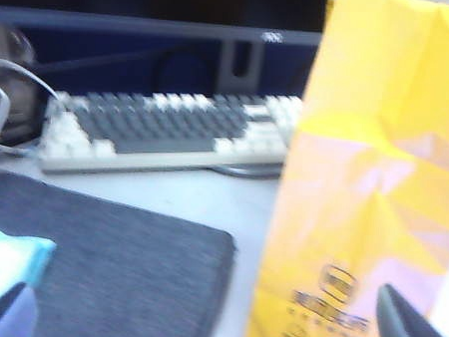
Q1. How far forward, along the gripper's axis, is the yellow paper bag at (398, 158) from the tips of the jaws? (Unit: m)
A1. 0.122 m.

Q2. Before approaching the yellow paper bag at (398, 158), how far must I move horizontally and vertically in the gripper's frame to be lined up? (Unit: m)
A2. Right 0.084 m / down 0.052 m.

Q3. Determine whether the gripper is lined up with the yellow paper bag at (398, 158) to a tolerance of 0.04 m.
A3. Nope.

